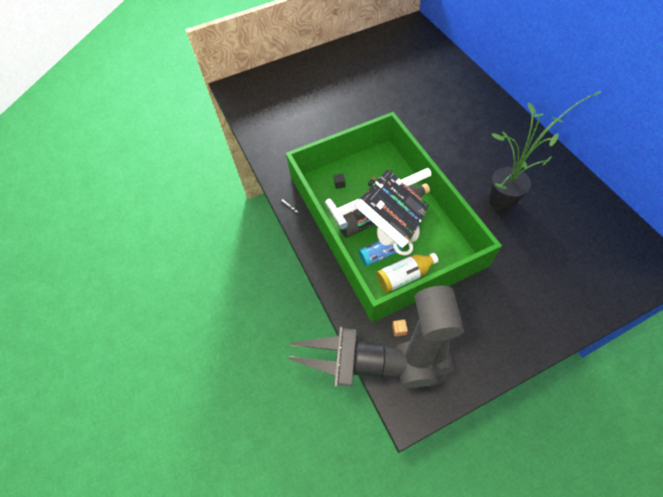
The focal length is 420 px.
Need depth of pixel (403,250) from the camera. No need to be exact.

Roughly 1.3 metres.

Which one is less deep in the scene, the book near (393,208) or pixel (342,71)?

It's the book near (393,208).

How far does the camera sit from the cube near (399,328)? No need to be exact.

Around 1.1 metres.

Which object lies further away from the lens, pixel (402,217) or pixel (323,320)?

That would be pixel (323,320).

